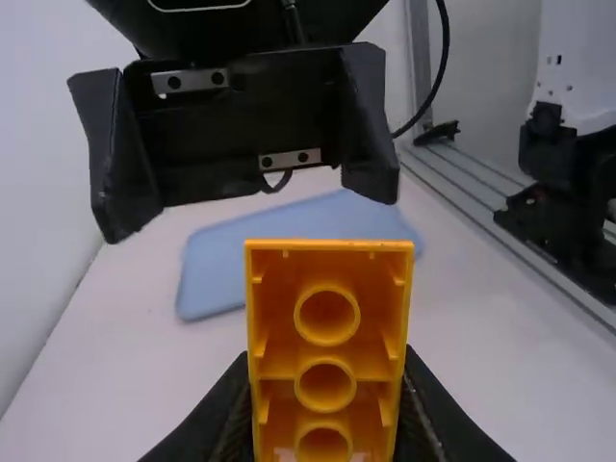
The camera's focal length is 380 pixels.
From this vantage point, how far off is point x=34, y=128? 27.0 inches or so.
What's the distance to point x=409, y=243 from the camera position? 2.8 inches from the camera.
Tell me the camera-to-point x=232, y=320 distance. Roughly 20.5 inches.
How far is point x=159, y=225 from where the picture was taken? Close to 33.0 inches.
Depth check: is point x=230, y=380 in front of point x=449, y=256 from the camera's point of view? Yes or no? yes
